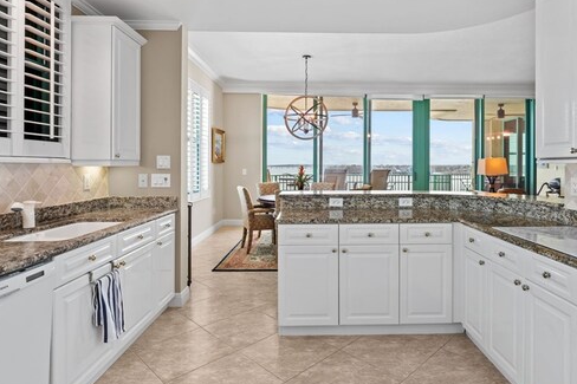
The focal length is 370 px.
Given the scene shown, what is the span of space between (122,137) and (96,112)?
11.0 inches

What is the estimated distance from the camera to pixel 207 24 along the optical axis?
3.41m

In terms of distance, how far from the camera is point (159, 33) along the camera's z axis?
3411 millimetres

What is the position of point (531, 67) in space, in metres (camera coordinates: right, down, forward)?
(4.29, -2.19, 6.13)

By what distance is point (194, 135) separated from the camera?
596 centimetres

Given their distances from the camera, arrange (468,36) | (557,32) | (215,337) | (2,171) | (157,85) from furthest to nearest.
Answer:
(468,36) > (157,85) > (215,337) > (2,171) > (557,32)

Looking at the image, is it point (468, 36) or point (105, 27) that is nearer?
point (105, 27)

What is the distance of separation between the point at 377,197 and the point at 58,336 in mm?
2425

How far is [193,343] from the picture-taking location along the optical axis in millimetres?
2786

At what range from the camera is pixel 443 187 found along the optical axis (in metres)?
8.05

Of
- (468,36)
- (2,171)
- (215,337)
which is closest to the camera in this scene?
(2,171)

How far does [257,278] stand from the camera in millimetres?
4314

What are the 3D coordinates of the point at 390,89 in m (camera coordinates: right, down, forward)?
(2.18, -2.19, 7.62)

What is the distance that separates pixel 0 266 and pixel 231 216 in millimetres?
6177

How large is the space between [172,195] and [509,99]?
24.6 feet

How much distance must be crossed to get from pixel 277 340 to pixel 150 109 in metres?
2.31

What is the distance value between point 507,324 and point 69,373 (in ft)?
7.78

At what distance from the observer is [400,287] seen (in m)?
2.72

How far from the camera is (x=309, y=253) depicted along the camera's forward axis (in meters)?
2.73

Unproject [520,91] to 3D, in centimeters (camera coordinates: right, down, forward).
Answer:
(497, -215, 747)

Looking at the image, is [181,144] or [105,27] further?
[181,144]

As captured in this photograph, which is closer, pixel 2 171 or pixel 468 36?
pixel 2 171

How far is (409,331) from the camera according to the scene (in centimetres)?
281
